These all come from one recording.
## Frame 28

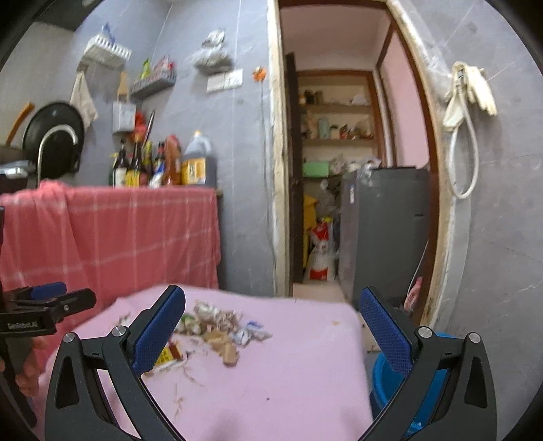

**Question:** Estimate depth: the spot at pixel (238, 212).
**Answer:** 812mm

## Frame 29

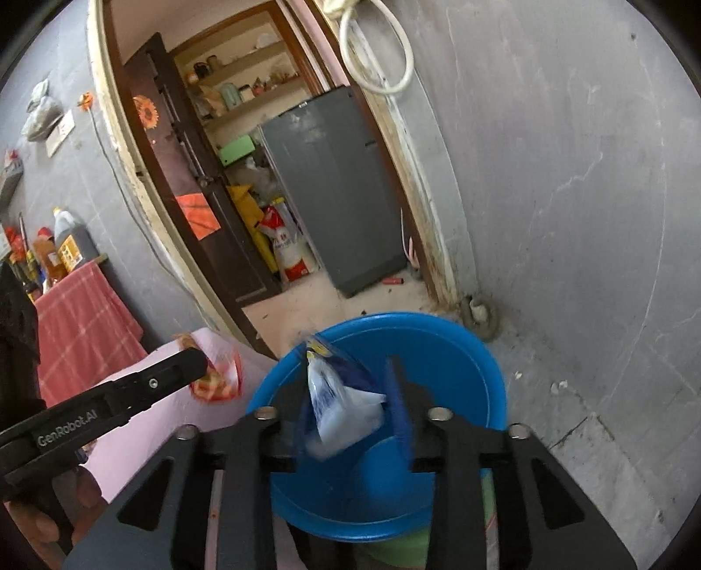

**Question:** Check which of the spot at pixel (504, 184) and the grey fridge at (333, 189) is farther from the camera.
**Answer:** the grey fridge at (333, 189)

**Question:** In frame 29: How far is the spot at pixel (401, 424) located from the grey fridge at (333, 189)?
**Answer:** 1033mm

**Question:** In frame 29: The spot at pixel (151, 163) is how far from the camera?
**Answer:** 593mm

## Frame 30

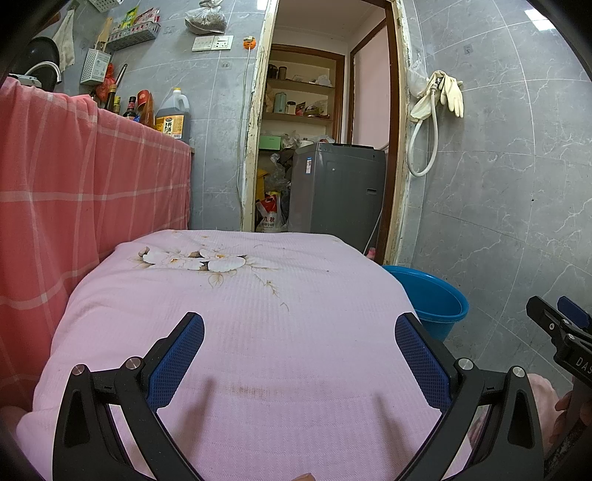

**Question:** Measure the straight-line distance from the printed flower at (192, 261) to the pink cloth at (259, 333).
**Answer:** 173mm

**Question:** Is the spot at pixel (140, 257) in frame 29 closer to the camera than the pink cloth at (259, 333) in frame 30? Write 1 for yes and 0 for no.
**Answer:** 0

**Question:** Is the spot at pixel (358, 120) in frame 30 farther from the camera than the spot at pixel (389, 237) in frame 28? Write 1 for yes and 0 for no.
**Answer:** 1

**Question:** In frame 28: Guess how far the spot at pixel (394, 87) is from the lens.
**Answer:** 1227mm

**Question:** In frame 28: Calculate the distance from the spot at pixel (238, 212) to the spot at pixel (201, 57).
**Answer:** 735mm

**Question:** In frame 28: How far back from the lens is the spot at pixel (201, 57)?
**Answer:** 661mm

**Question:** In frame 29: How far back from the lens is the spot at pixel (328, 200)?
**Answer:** 1021mm

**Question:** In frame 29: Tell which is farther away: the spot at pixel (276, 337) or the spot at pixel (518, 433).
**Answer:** the spot at pixel (276, 337)

